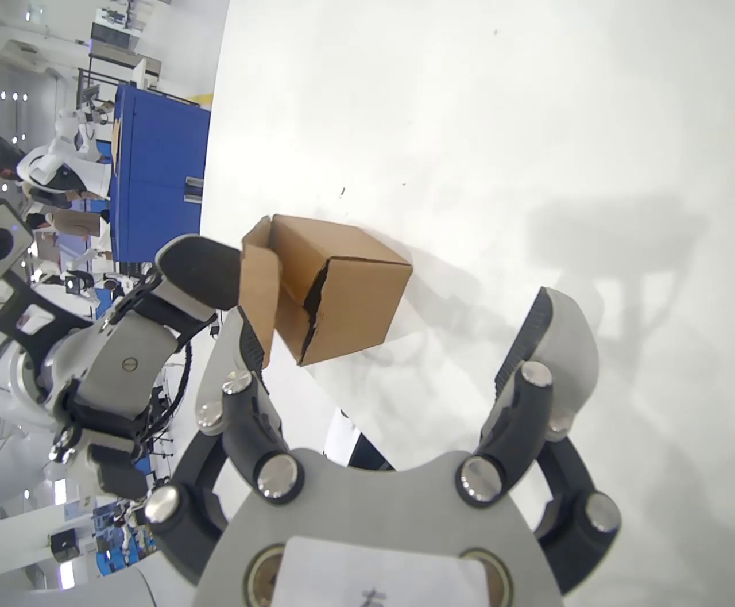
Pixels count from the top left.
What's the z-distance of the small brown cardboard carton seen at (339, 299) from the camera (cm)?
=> 17.8 cm.
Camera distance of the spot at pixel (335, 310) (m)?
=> 0.180 m.
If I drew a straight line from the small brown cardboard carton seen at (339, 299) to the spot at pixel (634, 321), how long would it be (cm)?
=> 15.6 cm.
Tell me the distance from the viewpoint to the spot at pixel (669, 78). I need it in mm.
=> 118 mm.
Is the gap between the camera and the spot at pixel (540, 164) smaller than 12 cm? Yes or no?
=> No.
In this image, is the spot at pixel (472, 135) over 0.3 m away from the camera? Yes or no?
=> No.
